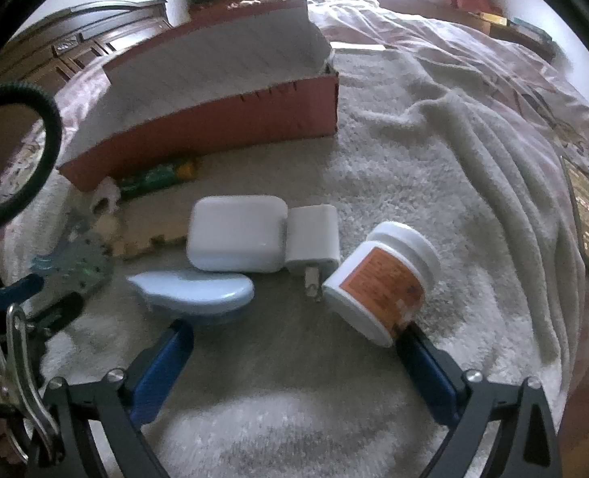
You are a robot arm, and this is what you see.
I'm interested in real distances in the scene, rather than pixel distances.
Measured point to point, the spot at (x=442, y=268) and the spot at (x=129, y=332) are 19 cm apart.
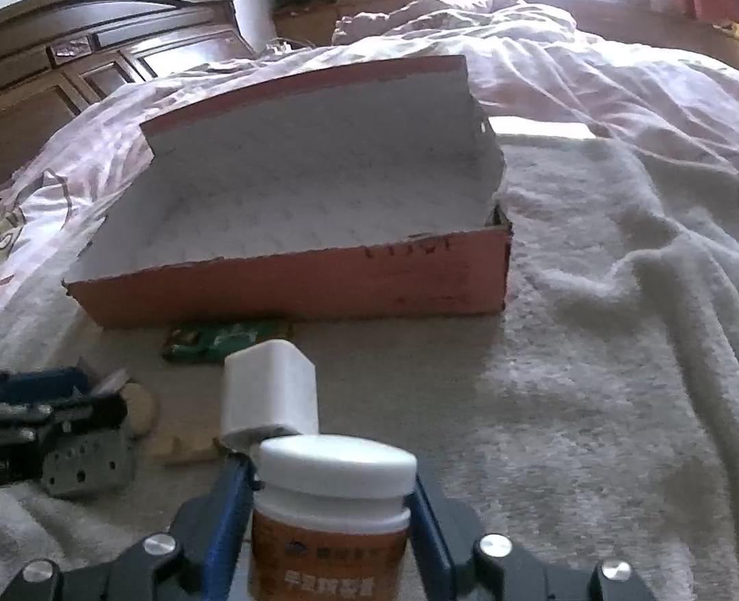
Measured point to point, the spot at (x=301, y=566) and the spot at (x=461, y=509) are 4 cm apart.
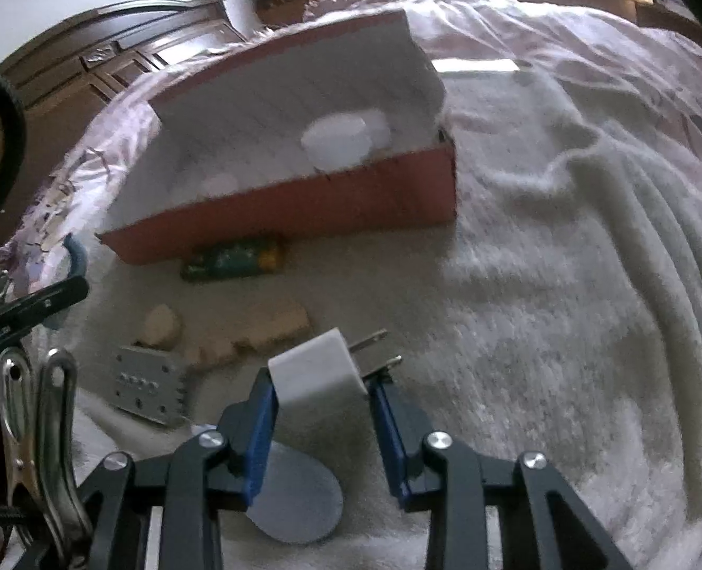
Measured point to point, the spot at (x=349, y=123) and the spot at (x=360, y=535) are 21 cm apart.
